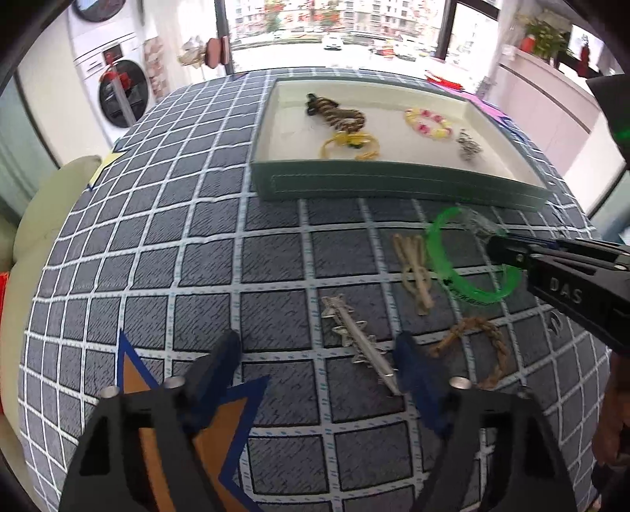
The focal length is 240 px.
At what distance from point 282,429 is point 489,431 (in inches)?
4.69

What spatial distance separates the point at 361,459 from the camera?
91mm

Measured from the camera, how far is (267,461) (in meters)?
0.090

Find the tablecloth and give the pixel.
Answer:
[197,252]

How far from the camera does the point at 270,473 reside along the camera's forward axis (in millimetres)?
87

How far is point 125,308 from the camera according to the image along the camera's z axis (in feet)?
0.415

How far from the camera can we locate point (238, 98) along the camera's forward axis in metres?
0.286

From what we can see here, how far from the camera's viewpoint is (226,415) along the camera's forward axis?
3.98 inches

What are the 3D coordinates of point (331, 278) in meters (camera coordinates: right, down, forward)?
(0.008, 0.005, 0.140)

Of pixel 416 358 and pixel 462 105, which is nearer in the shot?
pixel 416 358

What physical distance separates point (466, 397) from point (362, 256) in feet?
0.337

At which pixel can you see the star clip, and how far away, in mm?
(356, 340), 117 mm

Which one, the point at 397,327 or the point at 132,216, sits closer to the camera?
the point at 397,327

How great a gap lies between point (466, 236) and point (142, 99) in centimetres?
193.9

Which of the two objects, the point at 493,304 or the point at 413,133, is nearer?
the point at 493,304

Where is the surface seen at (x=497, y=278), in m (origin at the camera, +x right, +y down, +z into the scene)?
(0.130, 0.007, 0.141)

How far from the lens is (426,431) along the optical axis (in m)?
0.097

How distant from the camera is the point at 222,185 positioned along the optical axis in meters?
0.181

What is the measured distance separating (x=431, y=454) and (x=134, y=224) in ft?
0.875
